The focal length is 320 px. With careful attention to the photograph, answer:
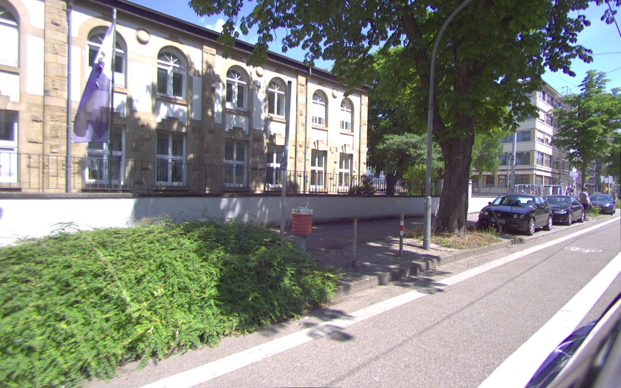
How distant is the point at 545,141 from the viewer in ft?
197

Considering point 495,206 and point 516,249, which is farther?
point 495,206

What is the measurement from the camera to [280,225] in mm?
5307

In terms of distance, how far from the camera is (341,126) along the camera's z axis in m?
21.2

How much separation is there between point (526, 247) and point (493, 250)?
4.16ft

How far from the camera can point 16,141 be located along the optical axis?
10.7 meters

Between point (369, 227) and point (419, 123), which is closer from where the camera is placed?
point (419, 123)

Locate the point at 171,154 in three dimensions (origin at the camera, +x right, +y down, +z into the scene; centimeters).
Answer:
(-606, -155, 1449)

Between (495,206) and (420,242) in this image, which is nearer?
(420,242)

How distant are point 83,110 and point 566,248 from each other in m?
12.9

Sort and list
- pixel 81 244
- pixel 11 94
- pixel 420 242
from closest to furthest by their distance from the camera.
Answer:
pixel 81 244 < pixel 420 242 < pixel 11 94

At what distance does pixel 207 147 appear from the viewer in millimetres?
14674

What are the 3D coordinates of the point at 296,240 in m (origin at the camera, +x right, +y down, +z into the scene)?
(-0.24, 1.20, 8.06)

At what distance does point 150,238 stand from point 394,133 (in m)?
26.4

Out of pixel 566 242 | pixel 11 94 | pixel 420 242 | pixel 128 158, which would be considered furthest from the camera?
pixel 128 158

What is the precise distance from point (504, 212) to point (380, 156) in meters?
20.0

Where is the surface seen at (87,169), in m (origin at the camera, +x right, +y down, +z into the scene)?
(-8.20, -0.74, 12.03)

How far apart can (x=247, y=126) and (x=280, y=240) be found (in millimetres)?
9585

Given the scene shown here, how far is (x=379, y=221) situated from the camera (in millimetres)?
12439

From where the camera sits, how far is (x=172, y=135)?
14.4 metres

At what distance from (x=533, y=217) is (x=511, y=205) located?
2.62 ft

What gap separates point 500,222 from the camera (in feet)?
35.6

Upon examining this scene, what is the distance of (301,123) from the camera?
719 inches
